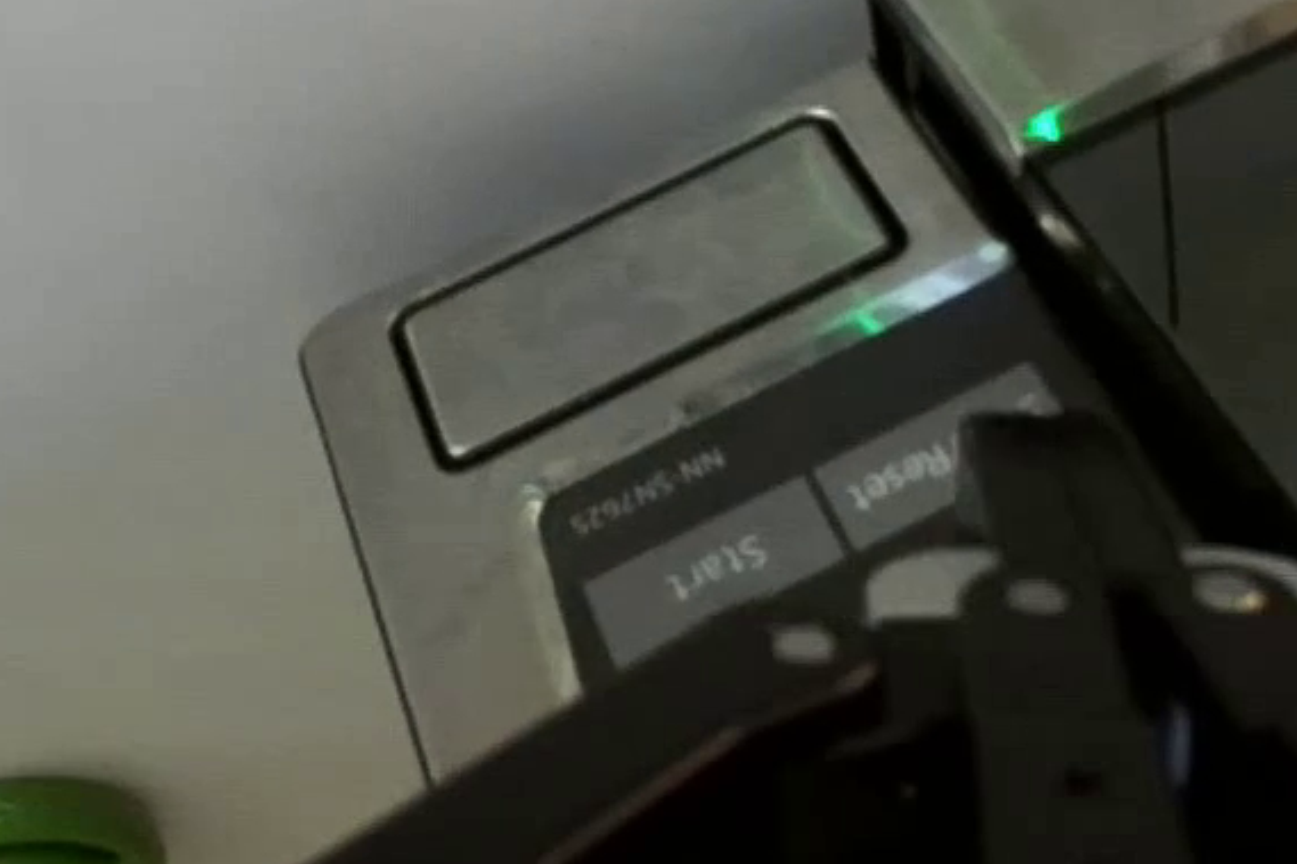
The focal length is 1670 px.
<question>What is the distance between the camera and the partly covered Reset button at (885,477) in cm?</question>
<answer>19.2 centimetres.</answer>
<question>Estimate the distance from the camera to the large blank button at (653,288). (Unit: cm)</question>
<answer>Somewhere near 21.4 centimetres.</answer>
